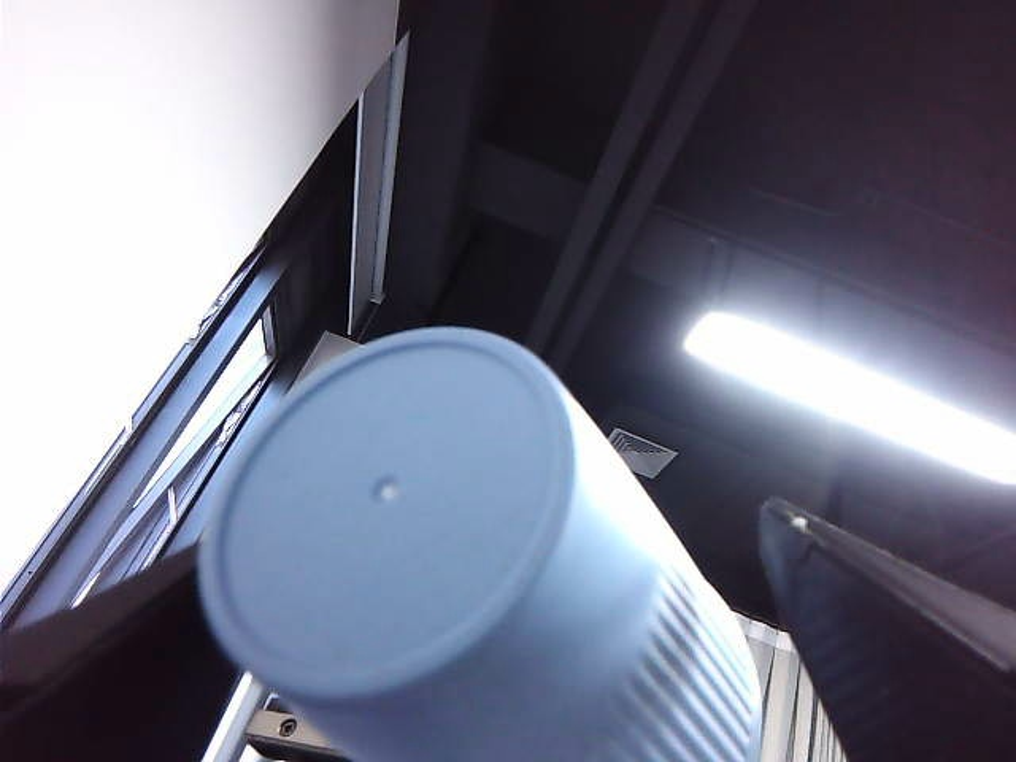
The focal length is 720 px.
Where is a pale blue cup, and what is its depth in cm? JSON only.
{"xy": [429, 540], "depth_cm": 8.4}
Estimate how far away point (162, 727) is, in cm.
8.8
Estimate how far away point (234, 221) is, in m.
1.579
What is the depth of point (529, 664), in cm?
8.1
